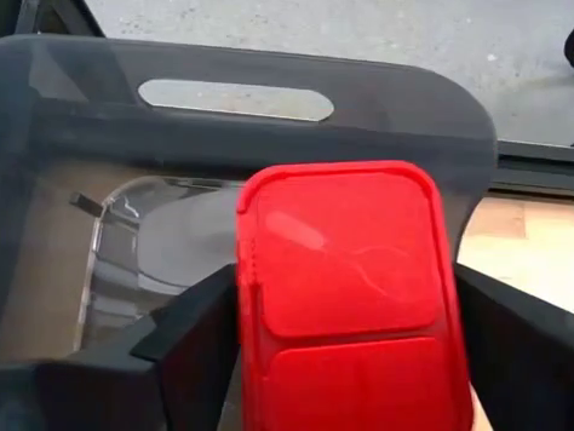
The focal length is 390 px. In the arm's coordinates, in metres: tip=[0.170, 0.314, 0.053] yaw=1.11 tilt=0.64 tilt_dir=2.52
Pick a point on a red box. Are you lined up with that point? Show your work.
Red box: at (344, 286)
Spot straight below the gripper: (338, 285)
Offset right in the picture ≈ -0.004 m
Offset up in the picture ≈ -0.003 m
Picture right, in the arm's axes = (cos(yaw), sin(yaw)) = (cos(1.11), sin(1.11)) = (0.445, 0.896)
Picture up, in the arm's axes = (-sin(yaw), cos(yaw)) = (-0.896, 0.445)
Move = offset right · picture right + offset up · picture up = -0.004 · (0.445, 0.896) + (-0.003) · (-0.896, 0.445) = (0.001, -0.005) m
Goal = tip + move = (0.170, 0.314) + (0.001, -0.005) = (0.171, 0.309) m
Distance to move = √(0.001² + (-0.005)²) = 0.005 m
Lined up (within 0.02 m)? 0.005 < 0.02, so yes
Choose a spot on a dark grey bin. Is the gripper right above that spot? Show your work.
Dark grey bin: at (33, 153)
Spot straight below the gripper: (338, 285)
Offset right in the picture ≈ -0.113 m
Offset up in the picture ≈ 0.056 m
Picture right, in the arm's axes = (cos(yaw), sin(yaw)) = (cos(1.11), sin(1.11)) = (0.445, 0.896)
Picture up, in the arm's axes = (-sin(yaw), cos(yaw)) = (-0.896, 0.445)
Move = offset right · picture right + offset up · picture up = -0.113 · (0.445, 0.896) + 0.056 · (-0.896, 0.445) = (-0.100, -0.076) m
Goal = tip + move = (0.170, 0.314) + (-0.100, -0.076) = (0.070, 0.238) m
Distance to move = √((-0.100)² + (-0.076)²) = 0.126 m
Lined up (within 0.02 m)? 0.126 ≥ 0.02, so no
